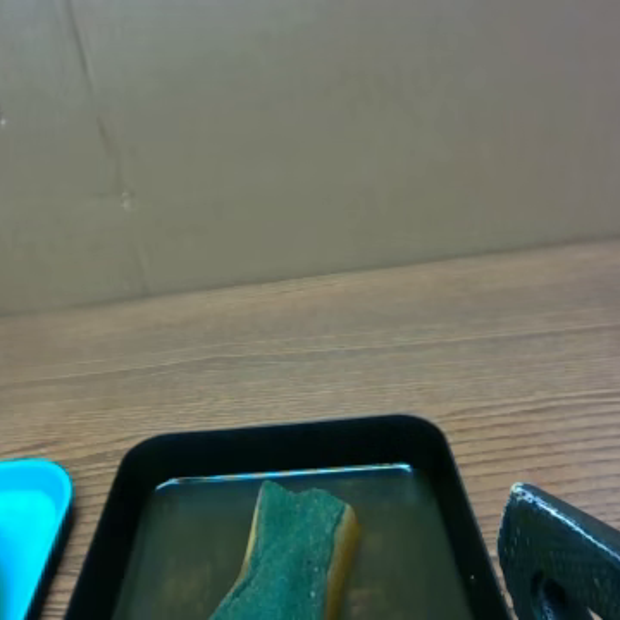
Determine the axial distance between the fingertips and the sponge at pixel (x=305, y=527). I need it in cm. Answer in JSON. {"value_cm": 13.7}
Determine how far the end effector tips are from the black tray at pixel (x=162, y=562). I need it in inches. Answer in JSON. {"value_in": 9.6}
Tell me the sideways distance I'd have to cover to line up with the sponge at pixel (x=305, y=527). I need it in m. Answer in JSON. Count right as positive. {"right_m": 0.037}
